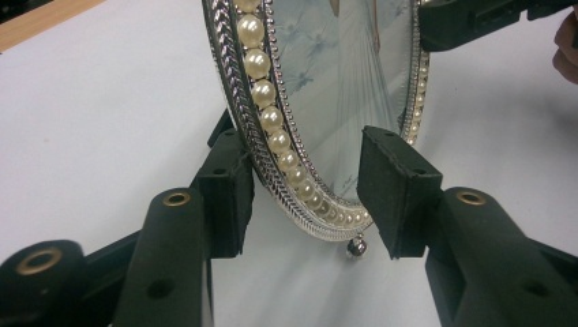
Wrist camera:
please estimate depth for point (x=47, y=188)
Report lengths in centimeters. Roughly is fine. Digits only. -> 18
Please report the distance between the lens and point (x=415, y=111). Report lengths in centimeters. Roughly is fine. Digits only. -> 15
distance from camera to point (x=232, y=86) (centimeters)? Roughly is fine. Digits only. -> 7
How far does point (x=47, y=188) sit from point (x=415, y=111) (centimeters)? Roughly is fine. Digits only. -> 22
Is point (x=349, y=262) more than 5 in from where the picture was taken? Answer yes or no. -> yes
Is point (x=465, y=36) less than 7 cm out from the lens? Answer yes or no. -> no
